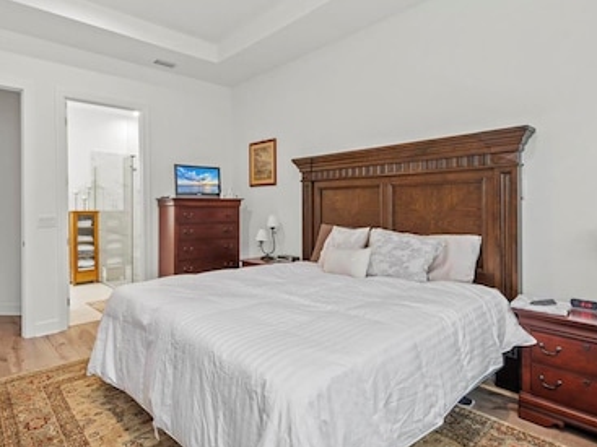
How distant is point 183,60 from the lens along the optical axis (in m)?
4.32

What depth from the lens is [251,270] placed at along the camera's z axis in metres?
3.21

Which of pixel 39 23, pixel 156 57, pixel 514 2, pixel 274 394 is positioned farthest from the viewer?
pixel 156 57

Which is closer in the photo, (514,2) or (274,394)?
(274,394)

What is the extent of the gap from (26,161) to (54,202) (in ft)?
1.53

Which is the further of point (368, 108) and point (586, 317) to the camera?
point (368, 108)

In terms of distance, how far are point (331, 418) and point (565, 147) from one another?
7.71 feet

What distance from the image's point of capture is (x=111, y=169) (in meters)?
6.51

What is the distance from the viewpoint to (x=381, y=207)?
3.52m

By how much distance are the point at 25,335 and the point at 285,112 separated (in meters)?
3.53

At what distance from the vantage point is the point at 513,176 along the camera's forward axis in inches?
110

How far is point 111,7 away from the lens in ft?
11.4

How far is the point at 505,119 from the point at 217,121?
352 cm

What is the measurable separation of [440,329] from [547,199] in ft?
4.66

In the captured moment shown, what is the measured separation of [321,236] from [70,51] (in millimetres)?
3172

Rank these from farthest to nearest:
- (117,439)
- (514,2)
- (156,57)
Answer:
1. (156,57)
2. (514,2)
3. (117,439)

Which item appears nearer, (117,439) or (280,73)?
(117,439)

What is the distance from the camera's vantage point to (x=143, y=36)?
3.80 meters

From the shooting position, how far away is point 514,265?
2804 mm

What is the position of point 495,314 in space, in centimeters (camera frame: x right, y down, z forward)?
(112, 52, 242)

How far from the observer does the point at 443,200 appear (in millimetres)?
3155

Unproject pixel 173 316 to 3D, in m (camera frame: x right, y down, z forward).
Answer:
(-0.62, 0.45, 1.95)

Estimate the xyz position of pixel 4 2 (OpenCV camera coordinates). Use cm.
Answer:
(-236, -178, 296)
